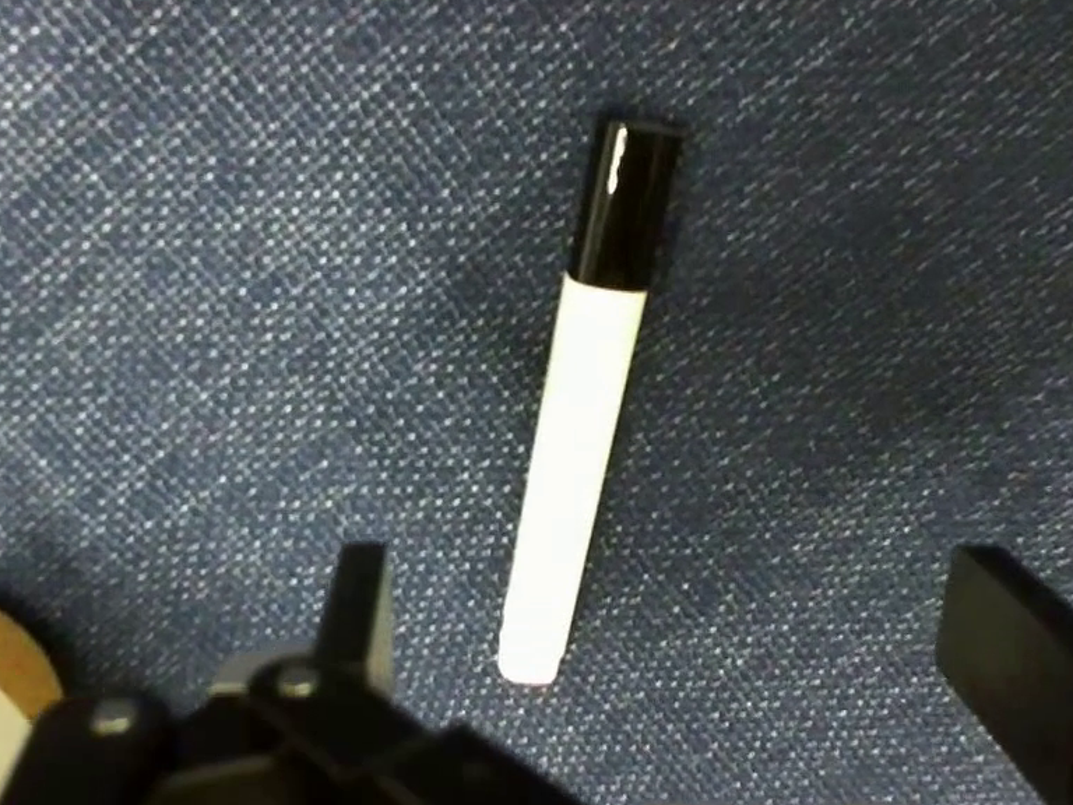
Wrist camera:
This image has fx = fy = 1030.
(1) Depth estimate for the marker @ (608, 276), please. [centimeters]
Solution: 20.5
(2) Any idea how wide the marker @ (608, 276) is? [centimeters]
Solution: 1.6
